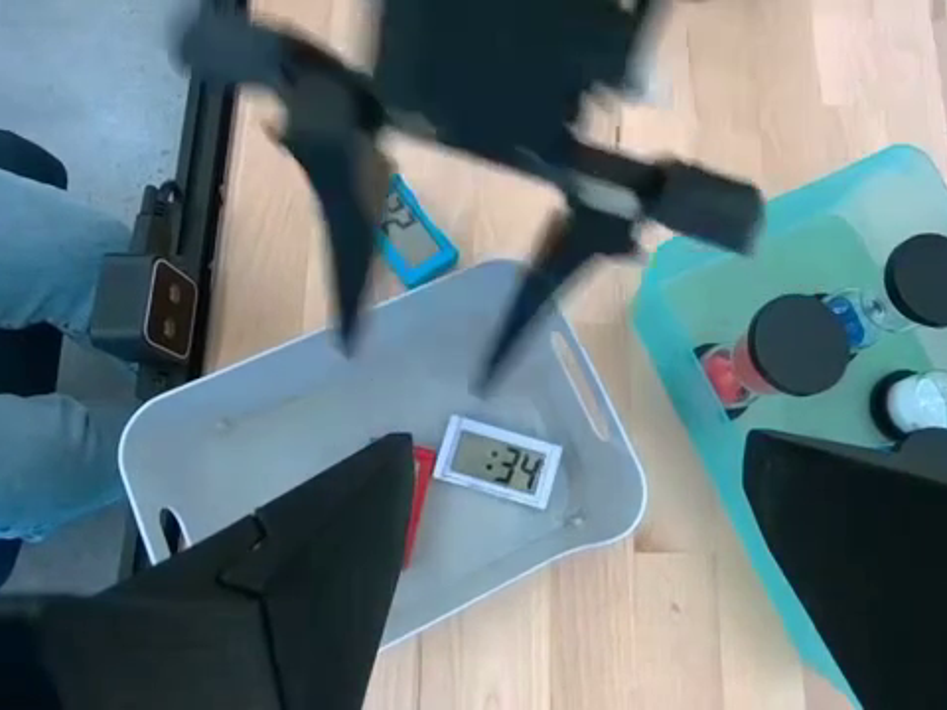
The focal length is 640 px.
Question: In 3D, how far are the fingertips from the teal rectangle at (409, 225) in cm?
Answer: 28.4 centimetres.

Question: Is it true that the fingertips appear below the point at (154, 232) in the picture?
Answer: Yes.

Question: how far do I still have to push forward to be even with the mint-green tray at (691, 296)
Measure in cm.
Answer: 28.4 centimetres.

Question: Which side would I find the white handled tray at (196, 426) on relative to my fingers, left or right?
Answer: Left.

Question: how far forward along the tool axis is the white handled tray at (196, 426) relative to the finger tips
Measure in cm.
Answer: 18.1 centimetres.

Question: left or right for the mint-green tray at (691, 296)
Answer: Right.

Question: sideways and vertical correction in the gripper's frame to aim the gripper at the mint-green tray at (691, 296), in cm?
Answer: Right: 8.9 centimetres; down: 5.0 centimetres.

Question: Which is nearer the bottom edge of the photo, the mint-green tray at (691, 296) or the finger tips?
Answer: The finger tips.

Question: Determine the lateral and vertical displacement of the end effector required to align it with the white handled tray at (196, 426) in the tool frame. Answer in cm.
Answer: Left: 17.2 centimetres; down: 8.7 centimetres.

